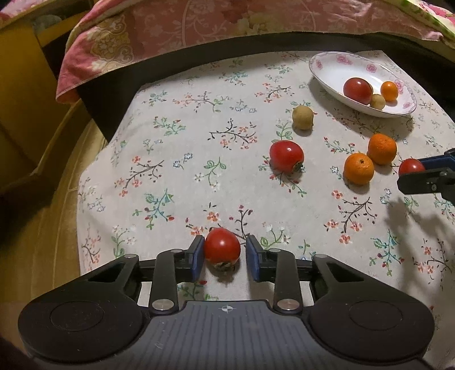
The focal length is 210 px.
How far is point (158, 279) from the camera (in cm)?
7.6
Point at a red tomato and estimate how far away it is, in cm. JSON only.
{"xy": [222, 249], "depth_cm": 13.8}
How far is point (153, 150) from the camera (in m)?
0.24
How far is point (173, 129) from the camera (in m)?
0.26
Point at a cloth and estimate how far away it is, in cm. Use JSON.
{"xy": [170, 170], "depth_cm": 22.0}
